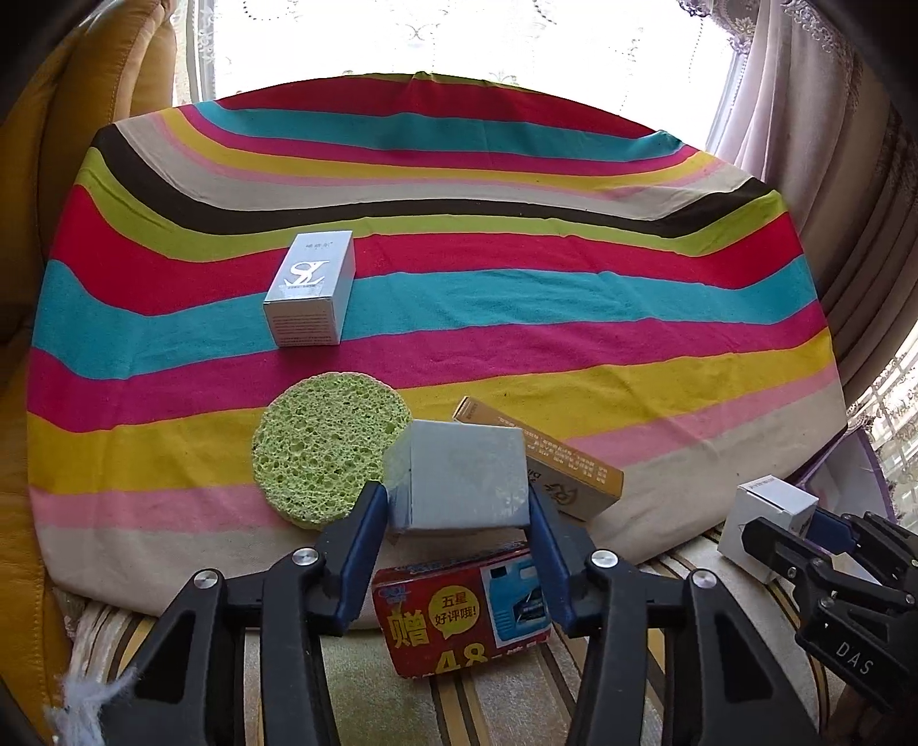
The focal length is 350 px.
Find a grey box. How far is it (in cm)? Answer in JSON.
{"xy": [465, 479], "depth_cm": 10.1}
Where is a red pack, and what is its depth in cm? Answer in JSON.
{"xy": [465, 614], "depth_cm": 10.0}
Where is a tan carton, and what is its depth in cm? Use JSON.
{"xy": [551, 459], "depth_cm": 13.6}
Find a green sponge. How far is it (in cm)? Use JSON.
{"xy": [327, 447], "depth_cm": 14.6}
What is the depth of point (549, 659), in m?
0.11
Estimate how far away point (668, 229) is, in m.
0.40
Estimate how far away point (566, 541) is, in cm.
8.5
